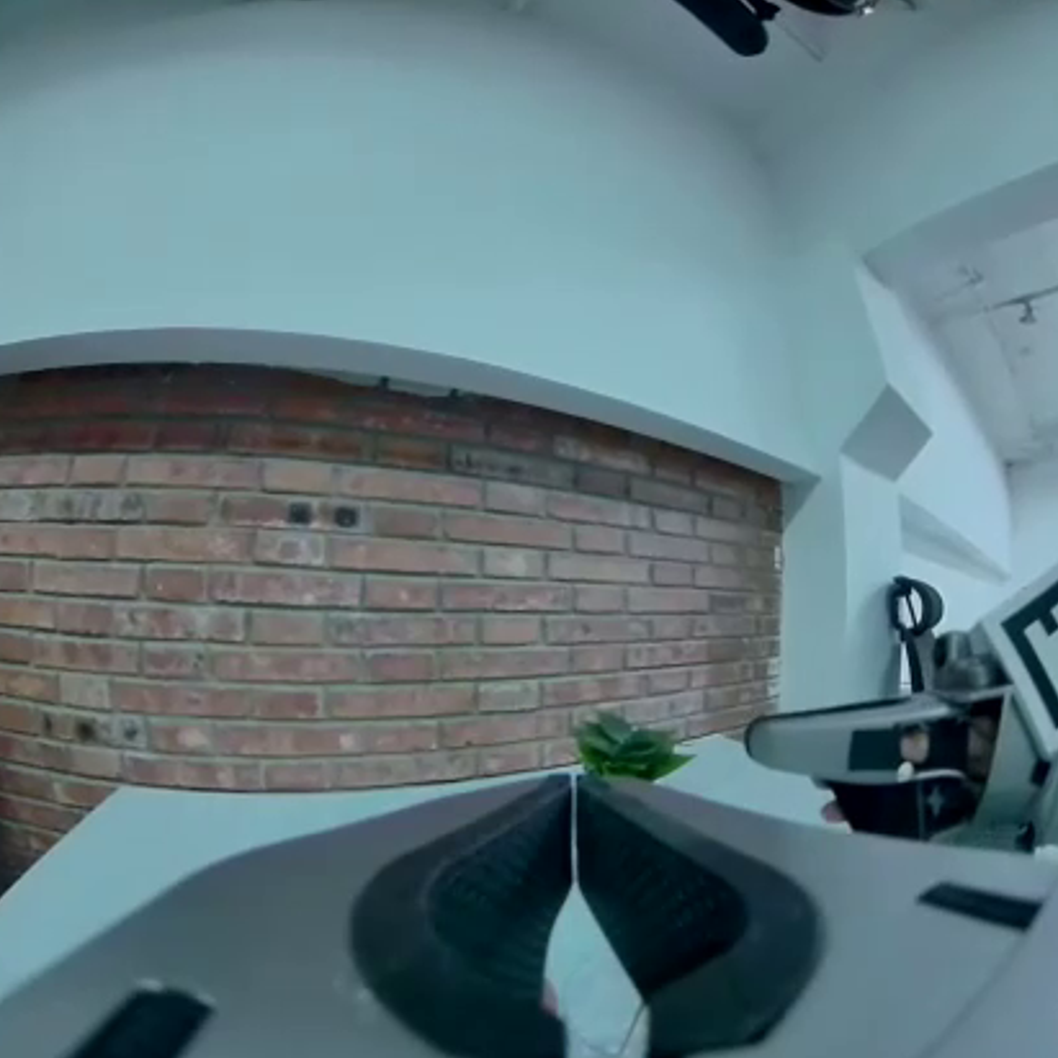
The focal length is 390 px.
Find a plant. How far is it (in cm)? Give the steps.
Location: (616, 750)
Endpoints: (576, 742), (676, 750)
Size in the image = √((676 - 576)² + (750 - 742)²) = 100 px
Actual size ≈ 13.2 cm
Depth = focal length × actual size / size in the image = 390 × 13.2 / 100 = 51.5 cm
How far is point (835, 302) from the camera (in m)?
0.821
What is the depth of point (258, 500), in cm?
48.9
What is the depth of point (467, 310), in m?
0.507
